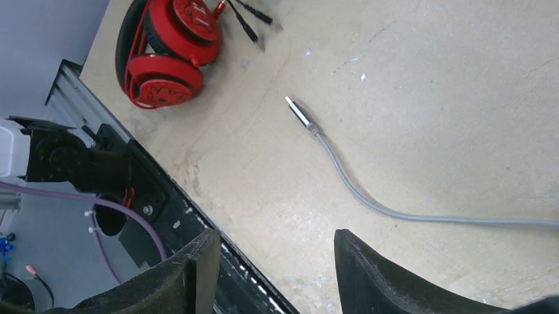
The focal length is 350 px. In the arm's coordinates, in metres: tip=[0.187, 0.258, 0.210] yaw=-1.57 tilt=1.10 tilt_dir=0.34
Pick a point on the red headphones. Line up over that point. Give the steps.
Red headphones: pixel (172, 24)
Where the gripper would land: (401, 235)
Gap right in the picture ≈ -0.212 m
Gap up in the picture ≈ 0.228 m
Picture right, in the arm's axes = (cos(yaw), sin(yaw)) = (cos(-1.57), sin(-1.57)) = (0.001, -1.000)
Picture up, in the arm's axes = (-sin(yaw), cos(yaw)) = (1.000, 0.001)
Move = gap right * picture right + gap up * picture up = -0.212 * (0.001, -1.000) + 0.228 * (1.000, 0.001) = (0.228, 0.212) m
Target = tip + move = (0.187, 0.258) + (0.228, 0.212) = (0.415, 0.470) m
Length of the move = sqrt(0.228^2 + 0.212^2) = 0.311 m
Lined up before the move (within 0.02 m)? 0.311 >= 0.02, so no
